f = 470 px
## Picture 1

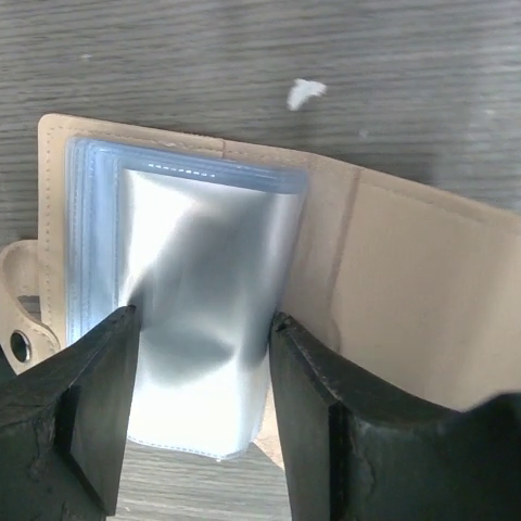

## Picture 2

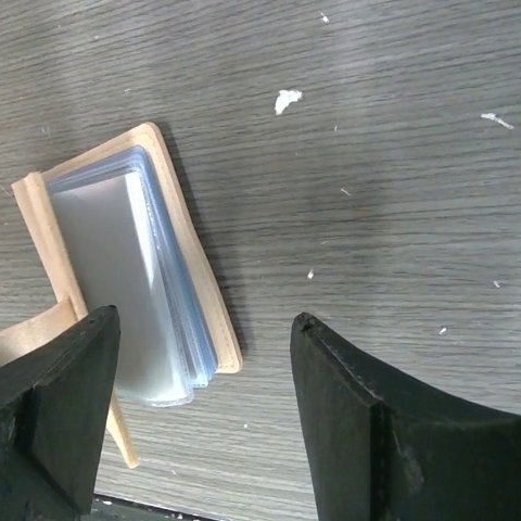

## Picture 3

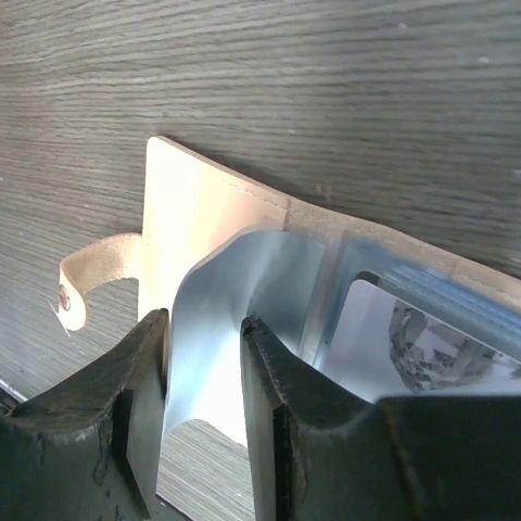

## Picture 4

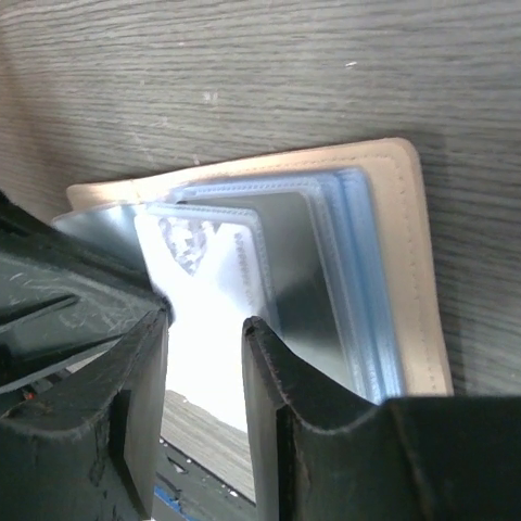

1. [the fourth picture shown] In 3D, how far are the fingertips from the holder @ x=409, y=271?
Roughly 6 centimeters.
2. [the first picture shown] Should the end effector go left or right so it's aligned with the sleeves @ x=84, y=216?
Hmm, left.
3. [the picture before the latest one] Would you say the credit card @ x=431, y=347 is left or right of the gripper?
Going by the photo, right.
